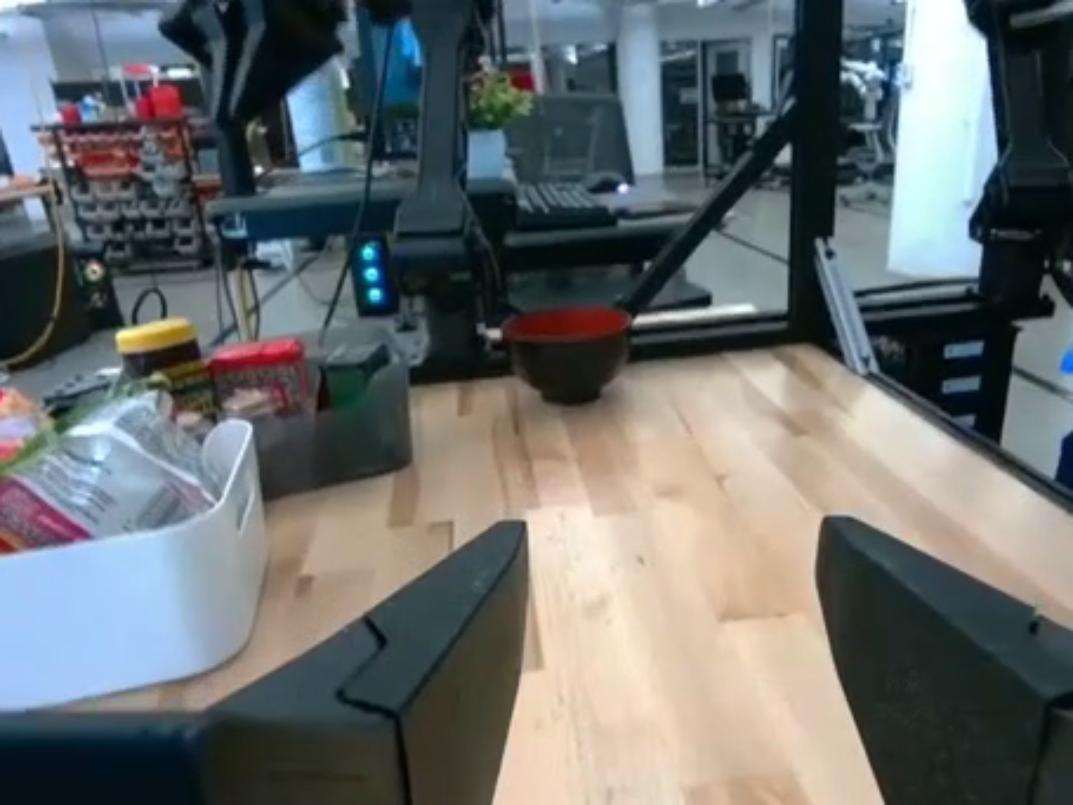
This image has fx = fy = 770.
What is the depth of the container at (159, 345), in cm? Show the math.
Actual size ≈ 6.1 cm
Edge pixels: (150, 323), (179, 408)
Apparent size = √((179 − 150)² + (408 − 323)²) = 90 px
Depth = focal length × actual size / apparent size = 770 × 6.1 / 90 = 52.2 cm
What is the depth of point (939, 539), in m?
0.434
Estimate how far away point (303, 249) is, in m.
1.262
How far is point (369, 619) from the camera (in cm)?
7.5
